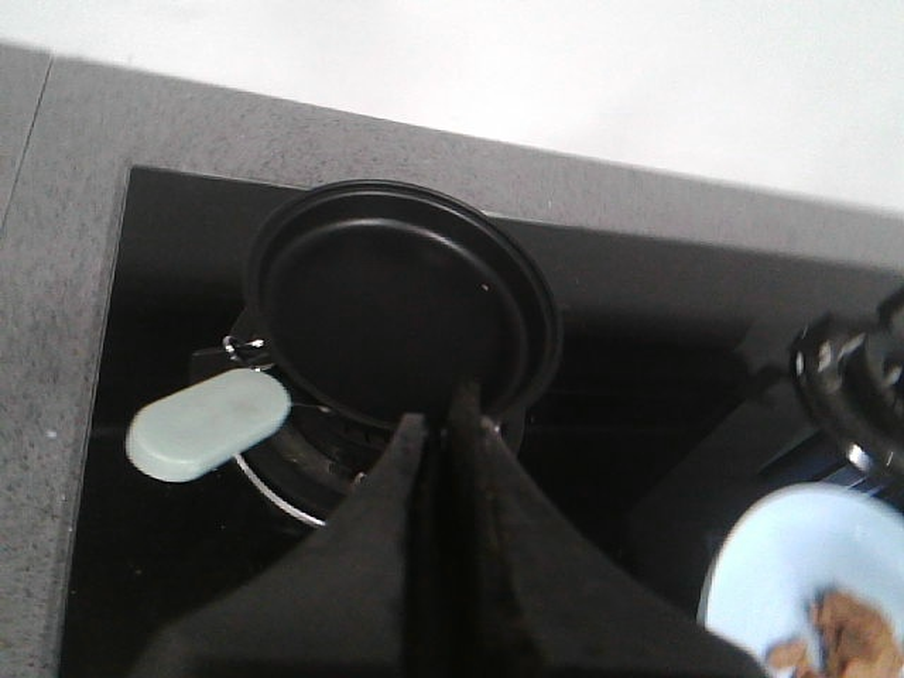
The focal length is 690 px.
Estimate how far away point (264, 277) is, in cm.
33.3
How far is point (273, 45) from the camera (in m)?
0.513
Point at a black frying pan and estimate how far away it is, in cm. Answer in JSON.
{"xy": [387, 295], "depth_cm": 37.8}
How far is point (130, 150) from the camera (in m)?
0.463
